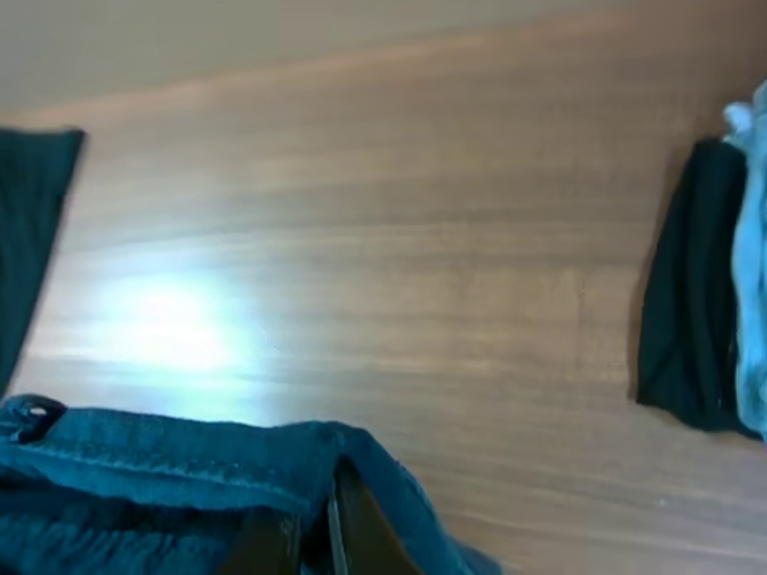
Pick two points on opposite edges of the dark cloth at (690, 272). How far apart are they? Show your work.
Actual span ≈ 22.9 cm
Opposite edges: (688, 159), (694, 427)
Span in the image = √((694 − 688)² + (427 − 159)²) = 268 px
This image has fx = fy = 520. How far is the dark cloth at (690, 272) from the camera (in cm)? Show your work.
Depth = focal length × actual span / span in the image = 520 × 22.9 / 268 = 44.4 cm
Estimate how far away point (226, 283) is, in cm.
58.2
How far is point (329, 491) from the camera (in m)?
0.076
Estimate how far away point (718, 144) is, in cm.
43.0
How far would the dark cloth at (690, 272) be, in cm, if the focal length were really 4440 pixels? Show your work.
Depth = focal length × actual span / span in the image = 4440 × 22.9 / 268 = 379.4 cm
